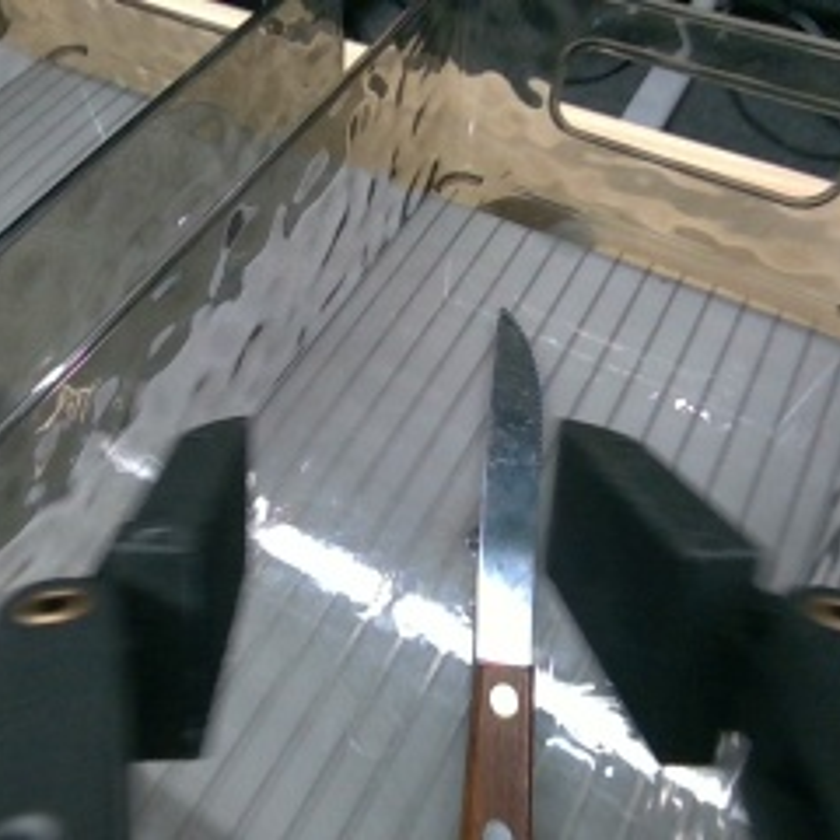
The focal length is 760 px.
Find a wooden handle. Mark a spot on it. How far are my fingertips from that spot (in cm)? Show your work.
Where the fingertips would meet: pixel (385, 465), depth ≈ 11.2 cm
Wooden handle: pixel (498, 768), depth ≈ 16.4 cm
Forward = object depth - fingertip depth = 16.4 - 11.2 = 5.2 cm
Right of the fingertips ≈ 2.9 cm
Down from the fingertips ≈ 6.9 cm
Straight-line distance = √(forward² + right² + down²) = √(5.2² + 2.9² + 6.9²) = 9.1 cm
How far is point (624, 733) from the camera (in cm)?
17.3
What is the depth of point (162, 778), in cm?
17.5
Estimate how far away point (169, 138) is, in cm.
19.5
